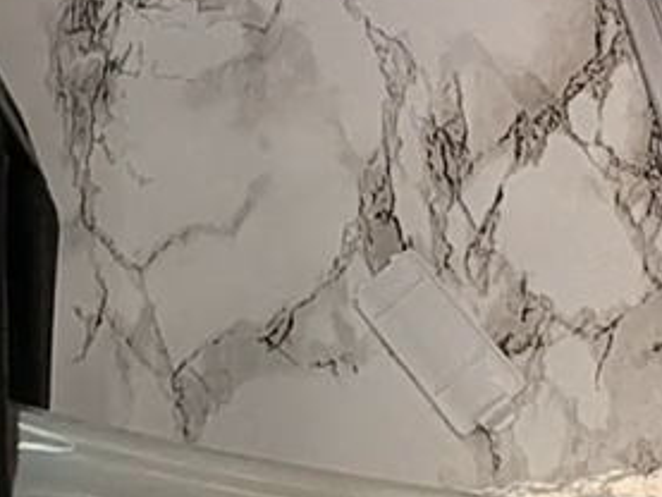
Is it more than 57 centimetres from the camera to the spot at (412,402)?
No
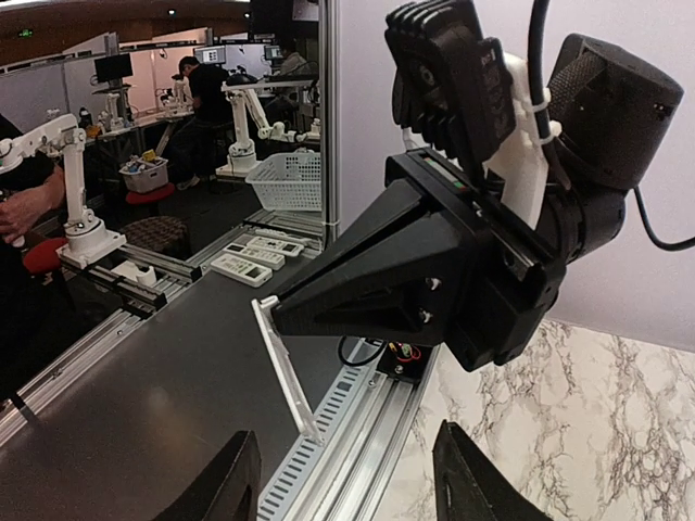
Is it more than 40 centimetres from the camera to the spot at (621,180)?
No
